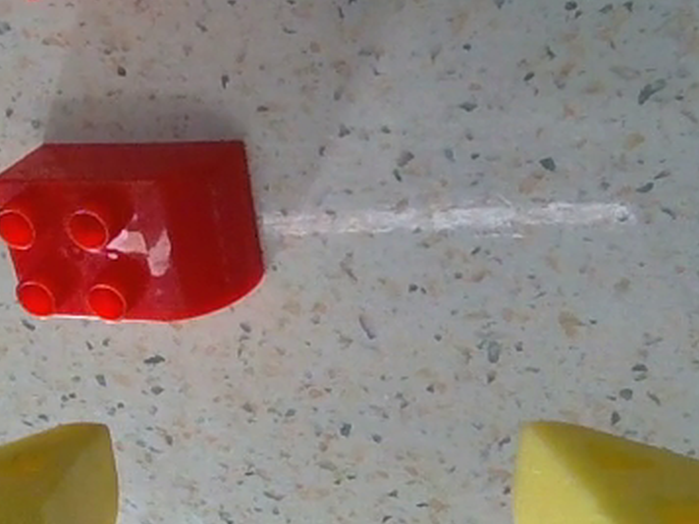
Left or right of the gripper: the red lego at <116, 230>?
Left

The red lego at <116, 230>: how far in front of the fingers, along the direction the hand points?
About 5.7 cm

